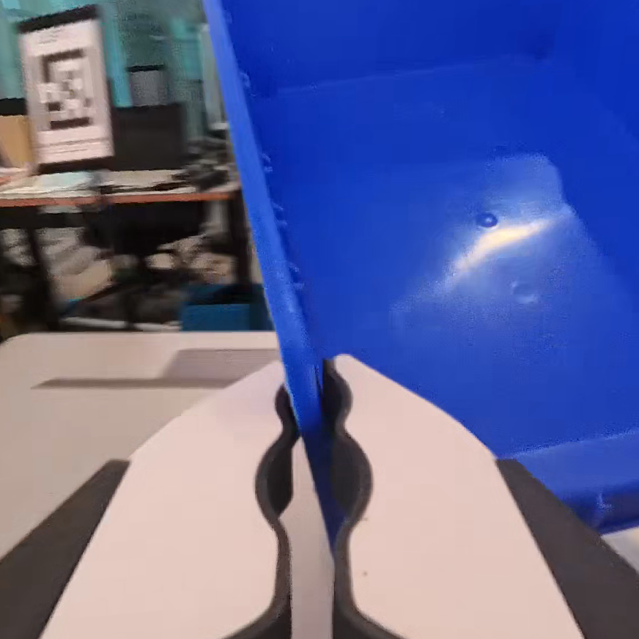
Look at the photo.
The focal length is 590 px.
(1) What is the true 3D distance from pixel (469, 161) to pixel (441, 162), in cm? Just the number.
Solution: 1.4
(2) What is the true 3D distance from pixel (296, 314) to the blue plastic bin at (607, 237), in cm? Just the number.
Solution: 19.3
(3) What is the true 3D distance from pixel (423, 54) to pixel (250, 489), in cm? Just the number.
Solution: 31.3
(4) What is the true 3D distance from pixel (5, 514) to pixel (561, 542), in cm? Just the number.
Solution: 53.4
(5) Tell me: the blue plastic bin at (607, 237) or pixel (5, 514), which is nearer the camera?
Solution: blue plastic bin at (607, 237)
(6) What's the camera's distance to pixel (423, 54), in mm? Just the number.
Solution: 345
